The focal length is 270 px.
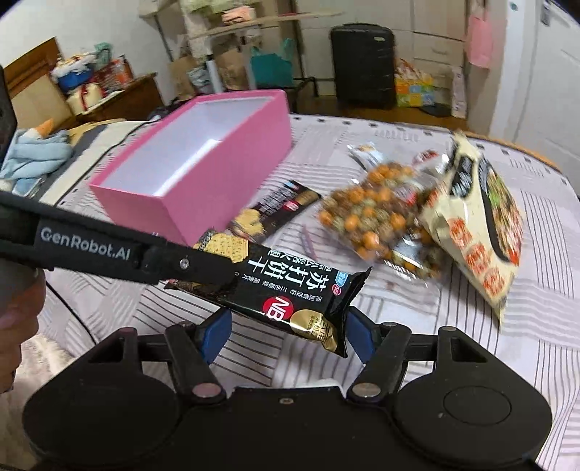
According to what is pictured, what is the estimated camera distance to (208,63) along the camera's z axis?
2.900ft

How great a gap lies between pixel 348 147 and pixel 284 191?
140mm

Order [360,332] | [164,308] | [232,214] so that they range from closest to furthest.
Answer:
[360,332] < [164,308] < [232,214]

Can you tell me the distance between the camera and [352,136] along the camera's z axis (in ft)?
1.484

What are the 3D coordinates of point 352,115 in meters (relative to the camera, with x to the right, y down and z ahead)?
(0.386, -0.795, 1.394)

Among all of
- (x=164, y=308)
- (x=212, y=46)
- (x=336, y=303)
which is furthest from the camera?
(x=212, y=46)

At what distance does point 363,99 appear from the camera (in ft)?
4.547

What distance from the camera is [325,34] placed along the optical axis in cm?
124.1

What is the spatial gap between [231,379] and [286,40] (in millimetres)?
1689

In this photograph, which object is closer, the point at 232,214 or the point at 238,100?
the point at 232,214

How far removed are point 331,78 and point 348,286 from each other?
178.9 cm

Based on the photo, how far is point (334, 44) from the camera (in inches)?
44.98

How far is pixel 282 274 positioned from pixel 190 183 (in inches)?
7.15

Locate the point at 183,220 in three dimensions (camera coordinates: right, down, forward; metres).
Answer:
(-0.112, -0.036, 0.283)

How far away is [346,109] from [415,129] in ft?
3.886

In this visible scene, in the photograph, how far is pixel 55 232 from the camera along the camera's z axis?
0.062 m

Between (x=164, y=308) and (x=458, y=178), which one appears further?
(x=164, y=308)

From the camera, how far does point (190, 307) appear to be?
28.8 centimetres

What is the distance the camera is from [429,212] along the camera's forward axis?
211 millimetres

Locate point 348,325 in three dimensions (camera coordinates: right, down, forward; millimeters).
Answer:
(31, 36, 128)

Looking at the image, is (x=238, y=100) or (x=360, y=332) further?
(x=238, y=100)

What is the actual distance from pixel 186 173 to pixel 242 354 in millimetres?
194

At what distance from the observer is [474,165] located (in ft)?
0.740
